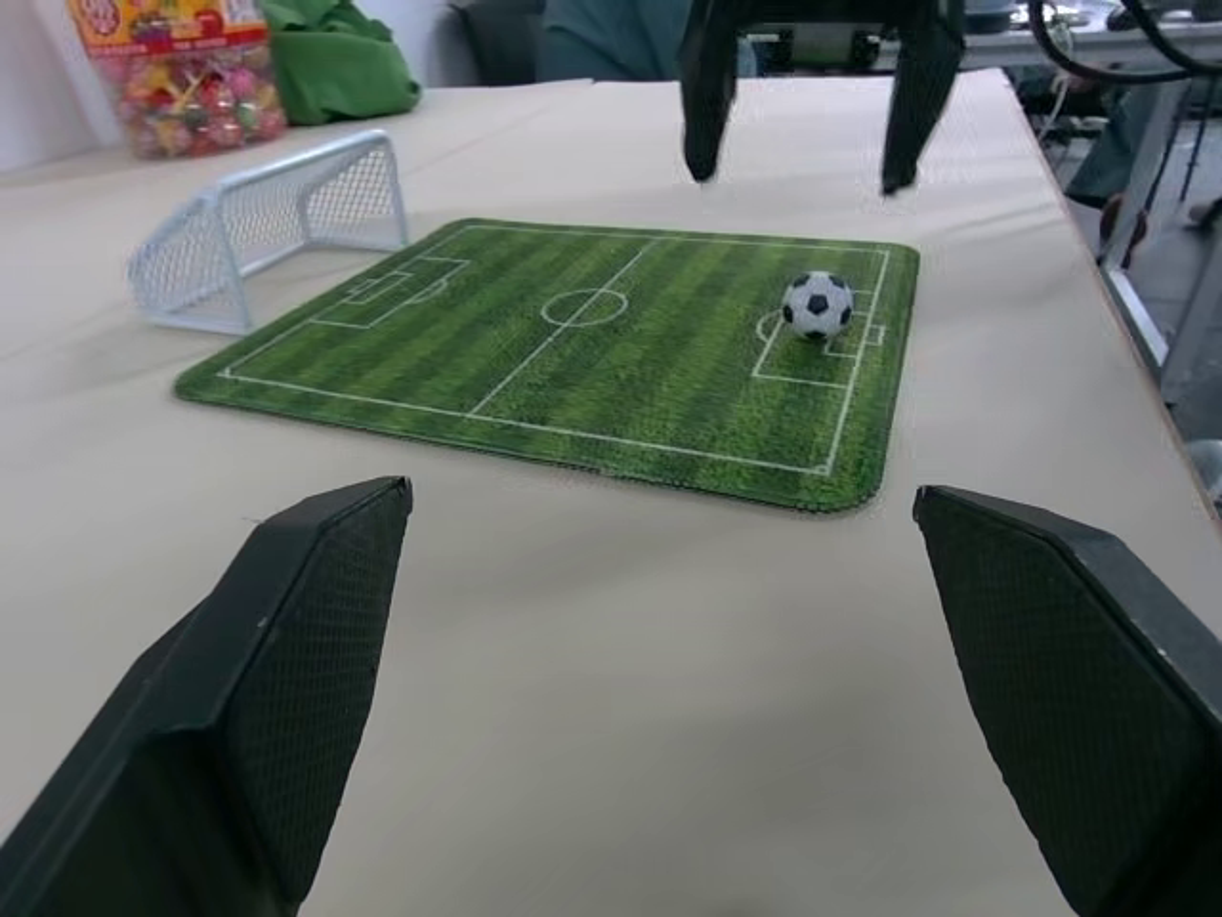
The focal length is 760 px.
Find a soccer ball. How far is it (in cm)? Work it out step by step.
Position in the image: (816, 306)
Edge pixels: (783, 305), (852, 305)
Size in pixels = 852 − 783 = 69 px
Actual size ≈ 2.2 cm
Distance = focal length × actual size ÷ size in pixels = 760 × 2.2 ÷ 69 = 24.2 cm
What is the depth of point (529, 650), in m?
0.150
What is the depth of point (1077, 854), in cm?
6.9
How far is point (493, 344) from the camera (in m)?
0.272
